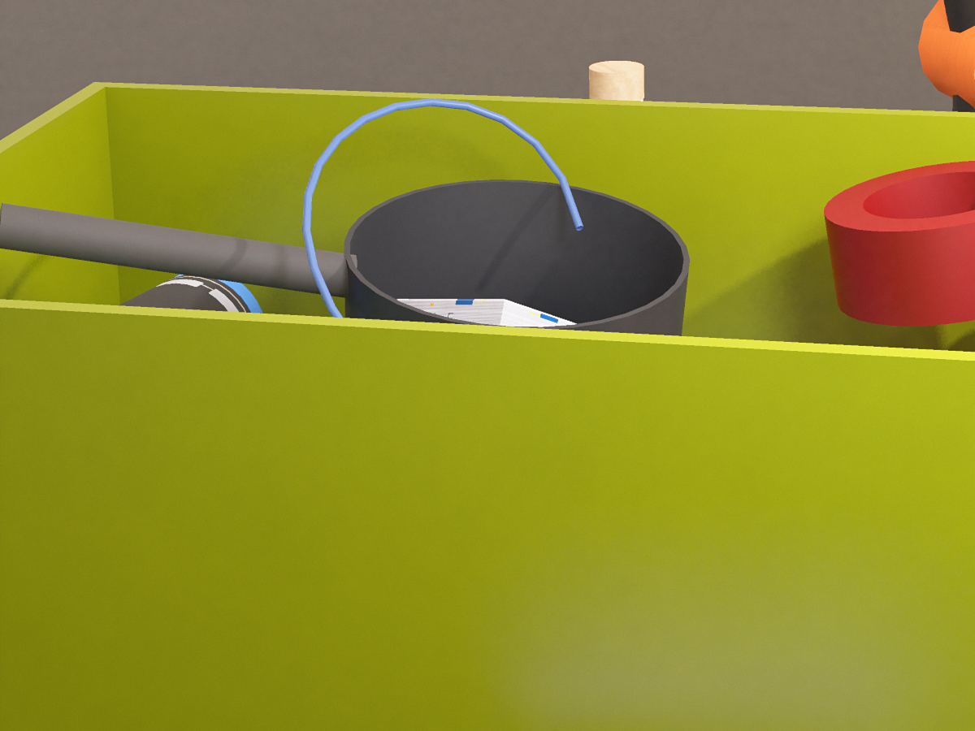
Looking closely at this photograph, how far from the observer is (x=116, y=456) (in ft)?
3.988

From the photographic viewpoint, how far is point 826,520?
1.146 meters

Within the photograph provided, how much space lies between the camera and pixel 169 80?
2567 millimetres

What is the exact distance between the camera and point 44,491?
4.035ft

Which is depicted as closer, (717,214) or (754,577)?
(754,577)

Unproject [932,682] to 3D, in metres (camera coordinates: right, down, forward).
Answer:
(0.181, 0.129, 1.157)

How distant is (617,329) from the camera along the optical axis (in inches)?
52.69

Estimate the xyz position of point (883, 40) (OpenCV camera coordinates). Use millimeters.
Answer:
(369, -303, 2652)

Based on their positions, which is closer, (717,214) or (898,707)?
(898,707)

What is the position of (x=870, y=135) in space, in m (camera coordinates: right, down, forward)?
(0.201, -0.121, 1.490)

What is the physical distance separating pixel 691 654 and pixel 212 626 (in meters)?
0.210

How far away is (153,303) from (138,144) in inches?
6.88

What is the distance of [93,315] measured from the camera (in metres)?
1.196

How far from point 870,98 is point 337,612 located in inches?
52.27

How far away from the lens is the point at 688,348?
1136mm

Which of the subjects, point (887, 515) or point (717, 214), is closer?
point (887, 515)

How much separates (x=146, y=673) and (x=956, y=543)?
36.0cm

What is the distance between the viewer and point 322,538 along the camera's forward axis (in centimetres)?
120.4

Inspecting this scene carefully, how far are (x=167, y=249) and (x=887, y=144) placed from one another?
38.9 centimetres

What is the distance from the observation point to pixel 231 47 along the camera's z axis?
2.691 m

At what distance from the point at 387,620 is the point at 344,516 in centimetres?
5.0
